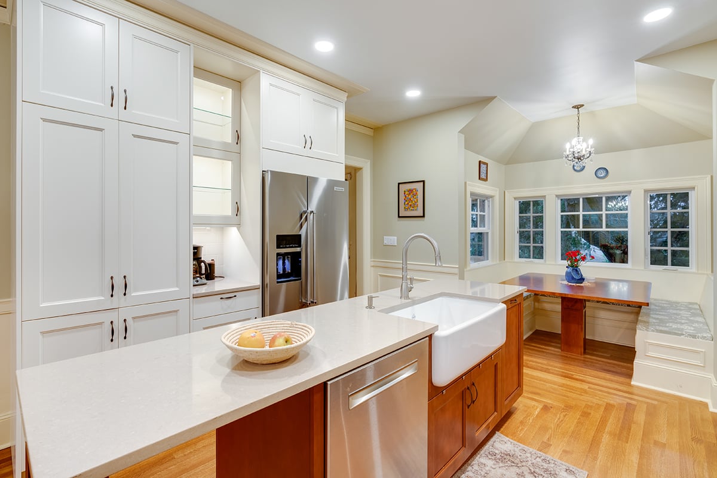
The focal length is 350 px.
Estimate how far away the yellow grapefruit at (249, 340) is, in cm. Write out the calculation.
Opposite edges: (237, 341), (265, 341)
Real size ~ 8.5 cm
Size in pixels = 265 - 237 = 28 px
Depth = focal length * real size / size in pixels = 350 * 8.5 / 28 = 106.2 cm
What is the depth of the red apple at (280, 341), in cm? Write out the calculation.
Opposite edges: (268, 344), (292, 341)
Real size ~ 7.5 cm
Size in pixels = sqrt((292 - 268)**2 + (344 - 341)**2) = 24 px
Depth = focal length * real size / size in pixels = 350 * 7.5 / 24 = 109.4 cm
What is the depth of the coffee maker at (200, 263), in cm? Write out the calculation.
Opposite edges: (200, 245), (200, 285)
Real size ~ 30.8 cm
Size in pixels = 285 - 245 = 40 px
Depth = focal length * real size / size in pixels = 350 * 30.8 / 40 = 269.5 cm
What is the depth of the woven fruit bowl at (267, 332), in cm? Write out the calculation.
Opposite edges: (220, 337), (313, 337)
Real size ~ 29.9 cm
Size in pixels = 313 - 220 = 93 px
Depth = focal length * real size / size in pixels = 350 * 29.9 / 93 = 112.5 cm
